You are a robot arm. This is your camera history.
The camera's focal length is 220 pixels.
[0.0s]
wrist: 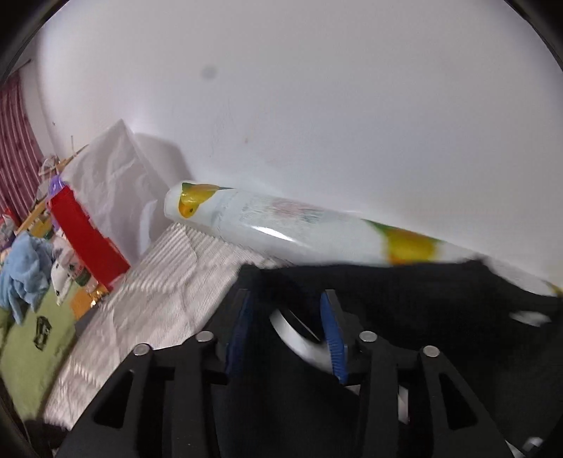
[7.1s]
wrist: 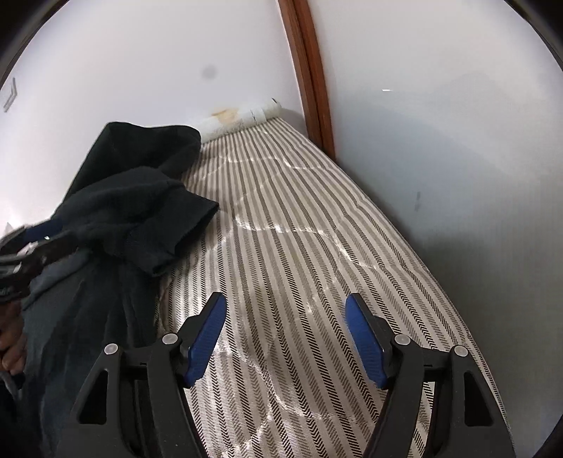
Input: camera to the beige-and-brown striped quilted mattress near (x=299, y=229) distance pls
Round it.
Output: ~8 in
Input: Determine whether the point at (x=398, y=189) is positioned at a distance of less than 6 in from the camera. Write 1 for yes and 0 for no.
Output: 0
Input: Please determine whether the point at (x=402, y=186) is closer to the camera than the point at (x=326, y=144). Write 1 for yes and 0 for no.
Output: 1
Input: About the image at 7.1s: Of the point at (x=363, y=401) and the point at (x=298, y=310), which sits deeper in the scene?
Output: the point at (x=298, y=310)
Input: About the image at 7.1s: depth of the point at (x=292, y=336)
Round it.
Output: ~5 in
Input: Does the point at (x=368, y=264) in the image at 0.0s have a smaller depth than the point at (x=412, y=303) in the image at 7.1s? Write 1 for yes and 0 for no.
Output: 0
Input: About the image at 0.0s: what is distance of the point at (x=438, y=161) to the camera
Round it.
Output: ~5 in
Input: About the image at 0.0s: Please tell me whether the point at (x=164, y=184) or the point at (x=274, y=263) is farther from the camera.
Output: the point at (x=164, y=184)
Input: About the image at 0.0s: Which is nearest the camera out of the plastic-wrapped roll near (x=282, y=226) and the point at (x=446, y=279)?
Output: the point at (x=446, y=279)
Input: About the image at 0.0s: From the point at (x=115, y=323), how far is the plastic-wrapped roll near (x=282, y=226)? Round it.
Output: ~9 in
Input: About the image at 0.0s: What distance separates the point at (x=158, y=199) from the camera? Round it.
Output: ~11 in
